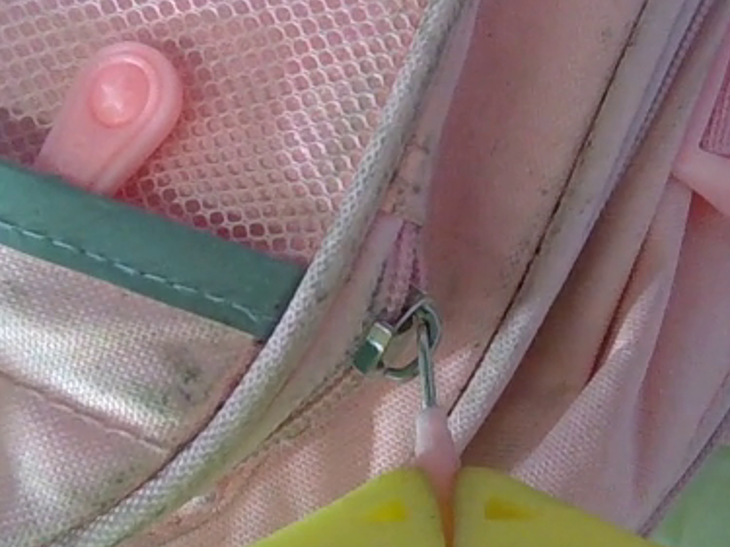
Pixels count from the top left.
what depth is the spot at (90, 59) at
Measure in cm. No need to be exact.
10

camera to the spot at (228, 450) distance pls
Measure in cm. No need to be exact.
9

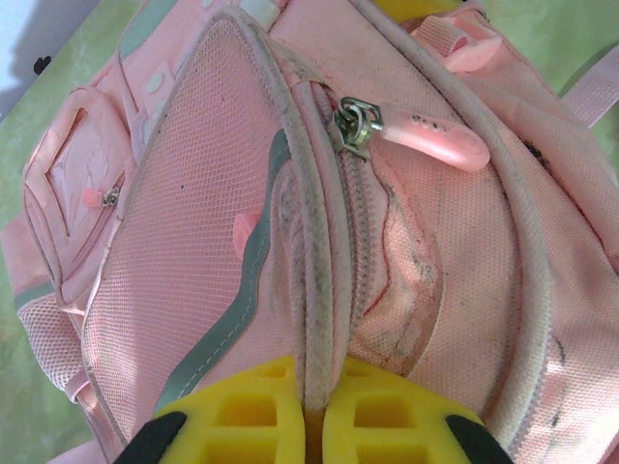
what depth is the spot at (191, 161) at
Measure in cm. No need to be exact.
12

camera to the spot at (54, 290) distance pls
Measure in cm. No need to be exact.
28

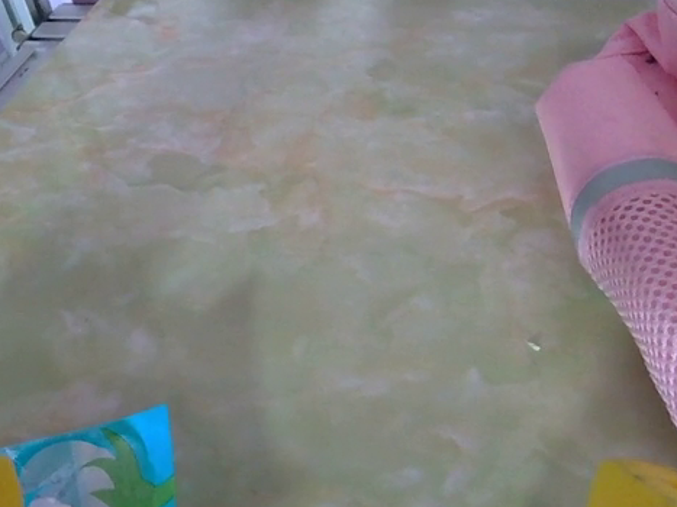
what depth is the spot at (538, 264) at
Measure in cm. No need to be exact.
23

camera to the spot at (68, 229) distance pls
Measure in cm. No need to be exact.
24

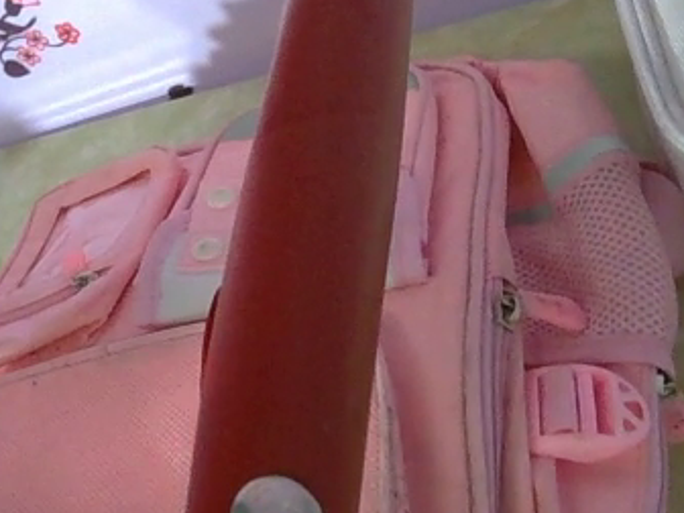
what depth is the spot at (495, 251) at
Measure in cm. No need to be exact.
29

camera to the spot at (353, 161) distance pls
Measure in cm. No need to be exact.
8

